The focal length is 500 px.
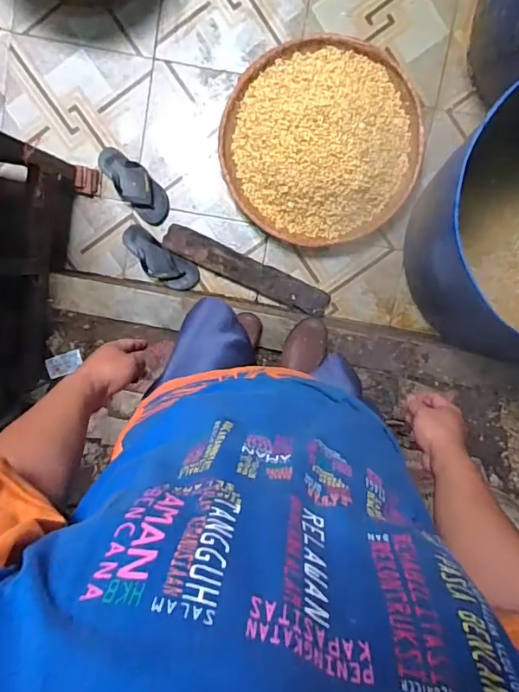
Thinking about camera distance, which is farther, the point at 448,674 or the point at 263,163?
the point at 263,163

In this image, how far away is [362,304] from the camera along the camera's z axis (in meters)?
1.500

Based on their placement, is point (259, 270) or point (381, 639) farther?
point (259, 270)

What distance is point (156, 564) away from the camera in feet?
0.824

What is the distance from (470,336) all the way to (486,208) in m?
0.361

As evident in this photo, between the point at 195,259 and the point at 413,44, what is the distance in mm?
848

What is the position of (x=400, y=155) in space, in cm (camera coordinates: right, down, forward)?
(38.3, -52.0, 137.0)

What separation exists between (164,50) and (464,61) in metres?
0.828

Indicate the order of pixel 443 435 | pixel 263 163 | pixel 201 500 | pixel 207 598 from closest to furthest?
pixel 207 598, pixel 201 500, pixel 443 435, pixel 263 163

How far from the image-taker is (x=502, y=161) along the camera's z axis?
131.6 cm

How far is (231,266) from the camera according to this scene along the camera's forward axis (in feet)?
4.692

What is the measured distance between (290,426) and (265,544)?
14.9cm

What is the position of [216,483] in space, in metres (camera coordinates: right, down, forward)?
(-0.028, 0.089, 0.326)

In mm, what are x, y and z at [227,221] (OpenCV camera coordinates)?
(-92, -363, 1461)

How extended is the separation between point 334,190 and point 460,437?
0.877m

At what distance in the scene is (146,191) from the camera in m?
1.430

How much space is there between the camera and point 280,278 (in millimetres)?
1430

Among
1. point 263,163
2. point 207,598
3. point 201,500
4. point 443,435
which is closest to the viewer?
point 207,598

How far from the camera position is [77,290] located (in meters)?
1.366

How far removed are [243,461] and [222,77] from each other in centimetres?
134.4

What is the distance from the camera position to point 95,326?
1387mm

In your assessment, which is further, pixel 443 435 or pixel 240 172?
pixel 240 172

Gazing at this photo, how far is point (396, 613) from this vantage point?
0.268m
